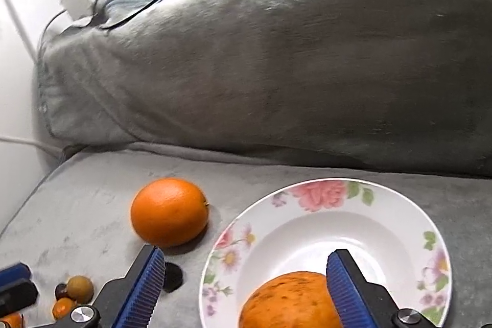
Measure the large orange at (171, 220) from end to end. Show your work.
Real size ≈ 6.3 cm
Edge pixels: (158, 179), (179, 244)
Size in the image = sqrt((179 - 158)^2 + (244 - 179)^2) = 68 px
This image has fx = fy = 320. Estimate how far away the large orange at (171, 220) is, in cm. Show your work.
Distance from the camera = focal length * real size / size in the image = 320 * 6.3 / 68 = 29.6 cm
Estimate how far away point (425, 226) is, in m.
0.201
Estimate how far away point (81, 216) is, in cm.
38.4
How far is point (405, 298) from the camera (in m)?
0.182
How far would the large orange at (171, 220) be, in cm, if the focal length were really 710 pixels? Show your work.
Distance from the camera = focal length * real size / size in the image = 710 * 6.3 / 68 = 65.8 cm
